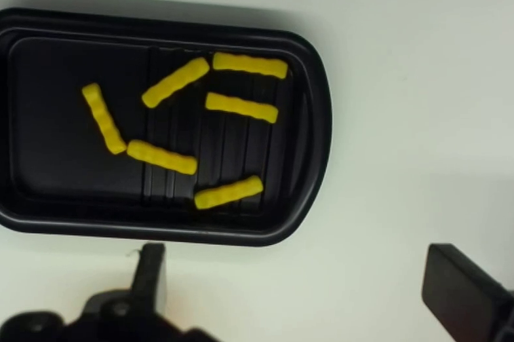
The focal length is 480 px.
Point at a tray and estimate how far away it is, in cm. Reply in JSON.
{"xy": [60, 125], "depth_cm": 36.2}
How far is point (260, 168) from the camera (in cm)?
37.4
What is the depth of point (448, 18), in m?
0.349
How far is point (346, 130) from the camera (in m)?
0.370
